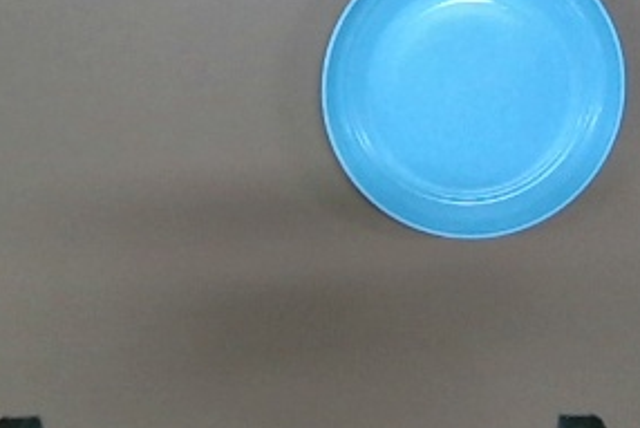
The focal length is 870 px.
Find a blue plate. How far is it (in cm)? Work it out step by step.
Pixel: (473, 75)
Edges: (323, 87), (623, 87)
Apparent size = 623 - 323 = 300 px
Actual size ≈ 19.6 cm
Depth = focal length * actual size / apparent size = 870 * 19.6 / 300 = 56.8 cm
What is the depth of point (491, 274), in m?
0.607
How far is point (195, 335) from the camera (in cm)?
61.0
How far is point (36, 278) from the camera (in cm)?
60.3
